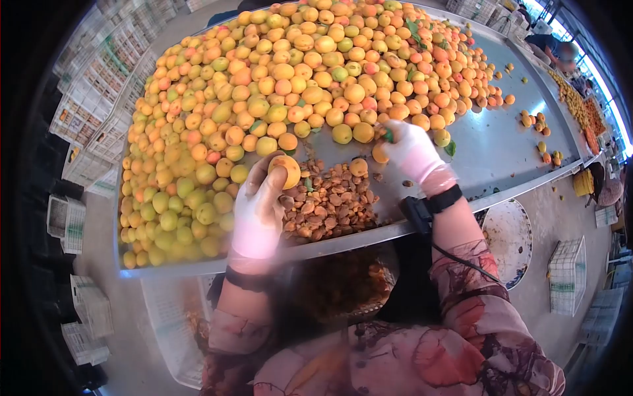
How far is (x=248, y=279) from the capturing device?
0.809 feet

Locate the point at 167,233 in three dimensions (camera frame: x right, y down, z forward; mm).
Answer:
(-354, 62, 330)

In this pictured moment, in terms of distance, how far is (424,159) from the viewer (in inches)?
10.99

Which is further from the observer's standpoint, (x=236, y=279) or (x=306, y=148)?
(x=306, y=148)

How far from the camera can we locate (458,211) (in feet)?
0.87

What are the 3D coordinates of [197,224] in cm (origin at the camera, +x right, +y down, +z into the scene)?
(-26.9, 4.1, 34.3)

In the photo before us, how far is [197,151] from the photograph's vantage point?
1.201ft

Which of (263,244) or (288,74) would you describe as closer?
(263,244)

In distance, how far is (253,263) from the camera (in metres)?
0.24

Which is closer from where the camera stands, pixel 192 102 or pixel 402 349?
pixel 402 349

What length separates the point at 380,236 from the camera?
35.1 cm

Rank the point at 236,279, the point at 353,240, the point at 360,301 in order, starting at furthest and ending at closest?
the point at 360,301 → the point at 353,240 → the point at 236,279

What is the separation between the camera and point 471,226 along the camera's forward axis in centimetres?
26.0

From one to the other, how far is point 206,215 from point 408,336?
1.274 ft

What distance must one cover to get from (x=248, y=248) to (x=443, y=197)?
27.9cm

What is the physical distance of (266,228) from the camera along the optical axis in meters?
0.24

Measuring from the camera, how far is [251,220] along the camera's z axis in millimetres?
233

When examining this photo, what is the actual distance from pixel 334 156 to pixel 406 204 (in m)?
0.21

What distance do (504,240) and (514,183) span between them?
0.30m

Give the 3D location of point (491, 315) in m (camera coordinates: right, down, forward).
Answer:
(0.205, 0.142, 0.168)

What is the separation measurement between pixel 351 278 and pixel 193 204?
494mm

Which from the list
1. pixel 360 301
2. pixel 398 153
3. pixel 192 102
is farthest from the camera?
pixel 360 301

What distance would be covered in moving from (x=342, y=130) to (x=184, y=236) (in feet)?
1.31
